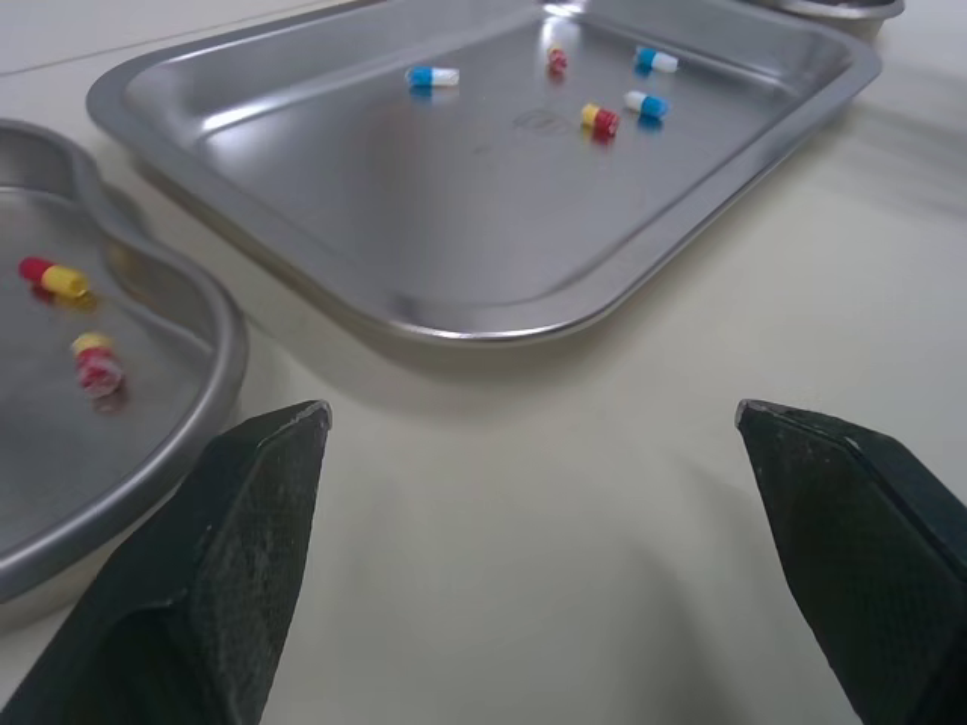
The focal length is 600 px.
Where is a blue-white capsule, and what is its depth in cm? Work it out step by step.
Location: (420, 76)
Endpoints: (407, 77), (458, 77)
Span in the image = 458 − 407 = 51 px
True span ≈ 2.3 cm
Distance from the camera = focal length × true span ÷ span in the image = 600 × 2.3 ÷ 51 = 27.1 cm
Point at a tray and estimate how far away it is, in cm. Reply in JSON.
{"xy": [310, 109], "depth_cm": 24.3}
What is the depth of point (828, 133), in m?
0.269
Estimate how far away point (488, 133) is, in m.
0.242
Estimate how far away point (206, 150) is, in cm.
21.6
